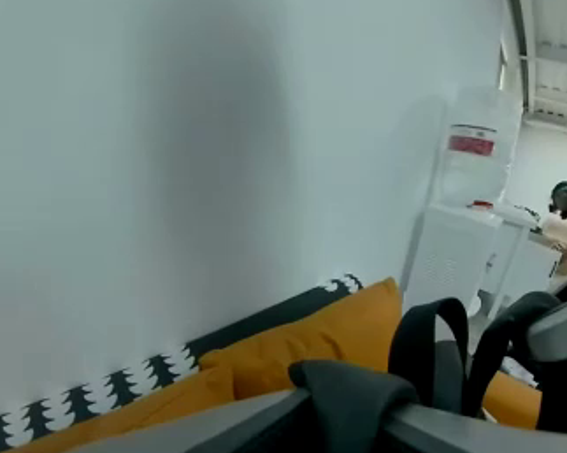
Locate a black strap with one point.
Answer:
(348, 424)

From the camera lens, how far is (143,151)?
335 millimetres

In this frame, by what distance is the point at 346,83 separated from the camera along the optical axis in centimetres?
54.7

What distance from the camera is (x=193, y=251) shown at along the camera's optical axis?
0.42 metres

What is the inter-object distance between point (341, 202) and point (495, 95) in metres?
0.75

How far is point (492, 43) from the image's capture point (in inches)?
50.43

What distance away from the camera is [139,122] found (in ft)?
1.06

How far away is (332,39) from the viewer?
0.49 meters

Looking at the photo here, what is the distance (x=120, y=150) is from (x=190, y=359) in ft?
1.07

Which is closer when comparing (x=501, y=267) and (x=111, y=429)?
(x=111, y=429)

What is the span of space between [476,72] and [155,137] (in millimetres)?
1615

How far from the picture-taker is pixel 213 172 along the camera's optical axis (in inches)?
16.13

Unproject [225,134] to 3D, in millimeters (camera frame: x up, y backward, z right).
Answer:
(142, -407, -90)

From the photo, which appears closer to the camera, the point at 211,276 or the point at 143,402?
the point at 143,402

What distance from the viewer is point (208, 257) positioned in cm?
43.6

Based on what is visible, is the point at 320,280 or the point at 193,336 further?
the point at 320,280

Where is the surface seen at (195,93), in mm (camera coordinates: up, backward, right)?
(186, -360, -125)

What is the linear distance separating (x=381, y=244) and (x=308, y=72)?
576mm
